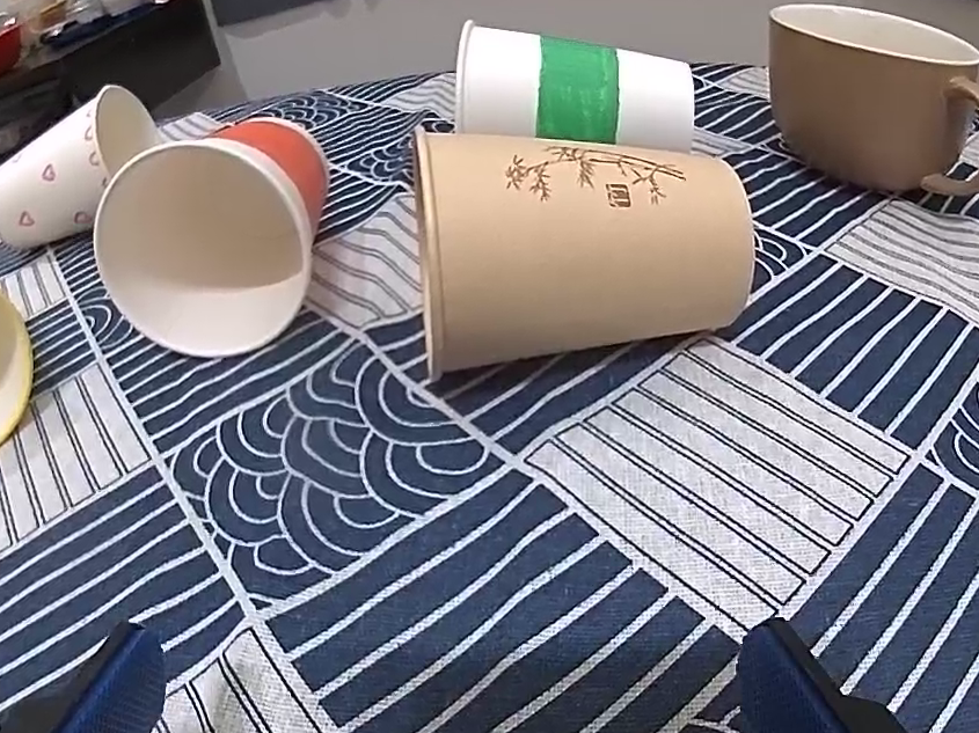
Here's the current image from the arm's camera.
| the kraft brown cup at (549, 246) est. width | 5 centimetres |
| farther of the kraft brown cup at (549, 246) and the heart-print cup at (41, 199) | the heart-print cup |
